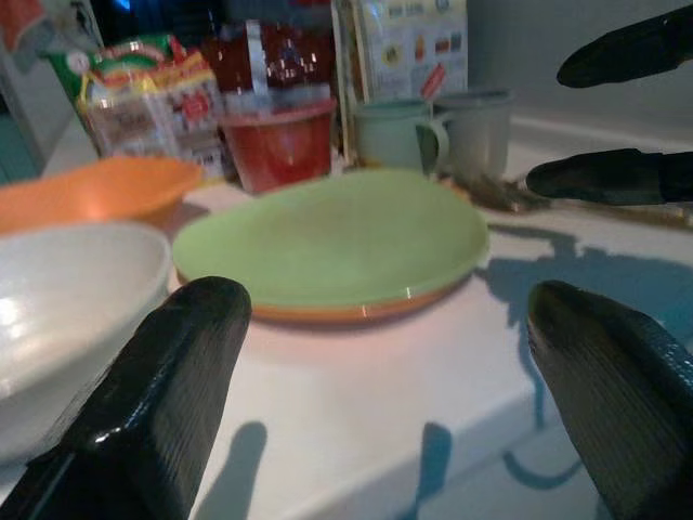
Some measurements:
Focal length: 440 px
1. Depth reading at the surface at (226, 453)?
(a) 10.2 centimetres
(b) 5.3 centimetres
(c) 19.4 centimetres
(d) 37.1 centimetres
c
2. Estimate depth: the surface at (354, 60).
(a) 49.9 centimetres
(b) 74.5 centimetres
a
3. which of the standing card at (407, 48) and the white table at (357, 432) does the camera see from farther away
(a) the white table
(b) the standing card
b
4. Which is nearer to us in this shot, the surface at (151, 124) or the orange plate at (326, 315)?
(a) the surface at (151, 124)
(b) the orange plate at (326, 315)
b
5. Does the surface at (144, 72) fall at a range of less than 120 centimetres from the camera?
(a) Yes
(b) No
a
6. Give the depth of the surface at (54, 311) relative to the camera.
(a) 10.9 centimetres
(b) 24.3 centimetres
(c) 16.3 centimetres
b
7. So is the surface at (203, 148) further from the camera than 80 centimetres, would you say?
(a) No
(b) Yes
a
